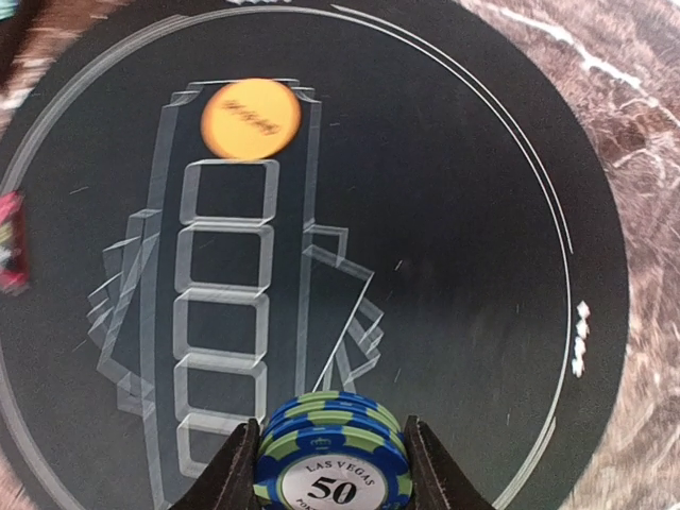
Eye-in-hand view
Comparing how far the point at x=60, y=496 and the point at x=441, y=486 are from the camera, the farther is the point at x=60, y=496.
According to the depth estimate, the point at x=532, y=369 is 17.4 cm from the camera.
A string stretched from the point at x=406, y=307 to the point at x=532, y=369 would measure 8.3 cm.
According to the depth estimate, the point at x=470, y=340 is 17.6 cm from the camera.
